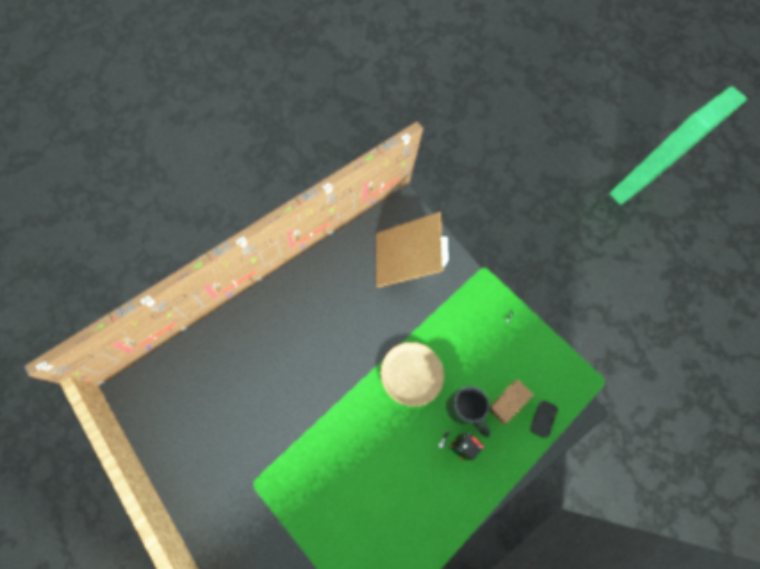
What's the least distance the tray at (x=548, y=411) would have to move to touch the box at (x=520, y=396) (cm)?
2.3 centimeters

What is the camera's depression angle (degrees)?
71 degrees

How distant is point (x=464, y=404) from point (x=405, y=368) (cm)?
14.1 centimeters

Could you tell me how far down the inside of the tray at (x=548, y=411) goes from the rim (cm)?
0.8 centimeters

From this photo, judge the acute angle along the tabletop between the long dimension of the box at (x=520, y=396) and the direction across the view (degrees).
43 degrees

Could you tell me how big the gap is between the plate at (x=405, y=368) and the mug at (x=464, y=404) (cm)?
2.3 centimeters

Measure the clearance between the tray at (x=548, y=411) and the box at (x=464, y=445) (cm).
12.7 centimeters

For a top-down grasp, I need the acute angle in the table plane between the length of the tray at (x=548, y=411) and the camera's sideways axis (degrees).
65 degrees

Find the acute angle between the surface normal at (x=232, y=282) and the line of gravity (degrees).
90 degrees

